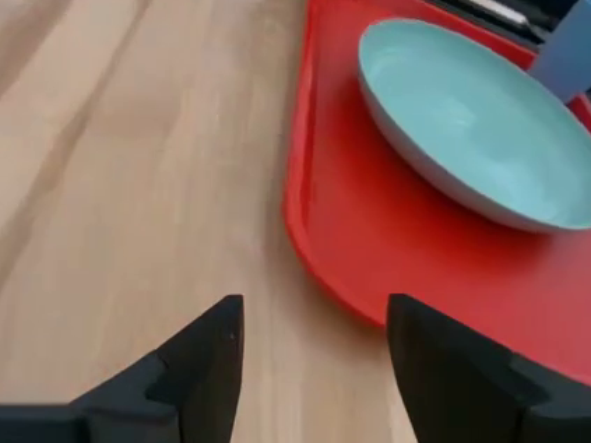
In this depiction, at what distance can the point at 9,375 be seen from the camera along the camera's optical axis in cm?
16.1

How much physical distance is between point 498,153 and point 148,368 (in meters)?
0.410

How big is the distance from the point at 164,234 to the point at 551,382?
19.3cm

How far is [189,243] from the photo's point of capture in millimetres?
230

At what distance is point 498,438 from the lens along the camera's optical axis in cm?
6.3

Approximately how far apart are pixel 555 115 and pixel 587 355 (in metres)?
0.248

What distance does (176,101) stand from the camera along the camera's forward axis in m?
0.293

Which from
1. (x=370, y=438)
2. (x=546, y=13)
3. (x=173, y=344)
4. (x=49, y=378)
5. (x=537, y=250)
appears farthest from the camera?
(x=546, y=13)

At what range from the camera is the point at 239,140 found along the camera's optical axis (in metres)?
0.294

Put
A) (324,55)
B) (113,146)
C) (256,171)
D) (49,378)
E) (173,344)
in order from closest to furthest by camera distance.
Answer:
(173,344)
(49,378)
(113,146)
(256,171)
(324,55)

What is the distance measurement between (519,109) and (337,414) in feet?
1.234

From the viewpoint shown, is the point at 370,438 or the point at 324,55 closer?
the point at 370,438

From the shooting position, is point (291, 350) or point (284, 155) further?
point (284, 155)

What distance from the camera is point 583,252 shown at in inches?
14.71

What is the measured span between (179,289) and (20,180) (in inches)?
3.73

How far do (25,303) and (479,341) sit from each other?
0.574 ft

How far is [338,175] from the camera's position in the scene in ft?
1.018

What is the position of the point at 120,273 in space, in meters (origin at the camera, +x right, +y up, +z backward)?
(-0.081, -0.024, -0.204)

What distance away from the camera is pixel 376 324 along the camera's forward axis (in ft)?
0.730

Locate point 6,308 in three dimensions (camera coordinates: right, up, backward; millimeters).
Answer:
(-118, -35, -175)

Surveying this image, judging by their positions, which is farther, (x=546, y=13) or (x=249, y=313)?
(x=546, y=13)

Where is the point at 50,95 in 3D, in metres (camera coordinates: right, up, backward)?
(-0.141, 0.073, -0.253)

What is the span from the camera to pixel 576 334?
12.05 inches
